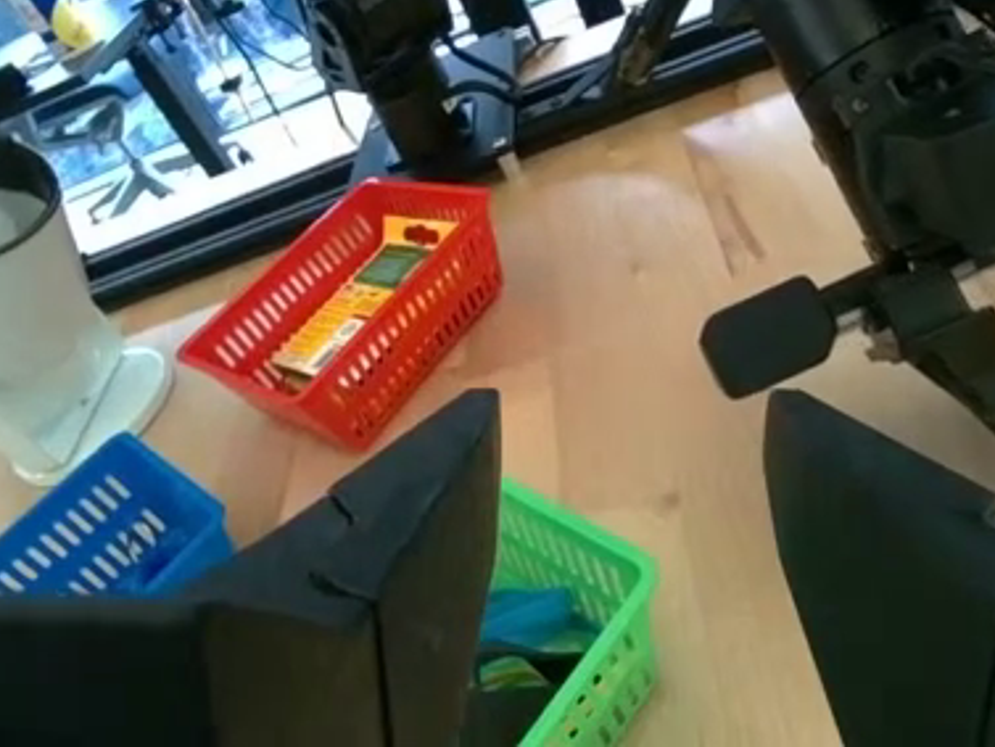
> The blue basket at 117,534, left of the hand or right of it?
I'd say left.
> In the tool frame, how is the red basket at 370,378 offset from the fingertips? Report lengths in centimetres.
Go 9.9 cm to the left, 13.2 cm down and 27.8 cm forward.
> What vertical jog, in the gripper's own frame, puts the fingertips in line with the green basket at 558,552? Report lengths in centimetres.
It's 12.7 cm down in the gripper's frame.
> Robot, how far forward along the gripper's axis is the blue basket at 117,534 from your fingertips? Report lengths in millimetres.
Still 243 mm.
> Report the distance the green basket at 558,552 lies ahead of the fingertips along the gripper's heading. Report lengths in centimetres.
Approximately 14.0 cm.
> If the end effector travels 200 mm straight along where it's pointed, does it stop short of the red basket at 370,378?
Yes
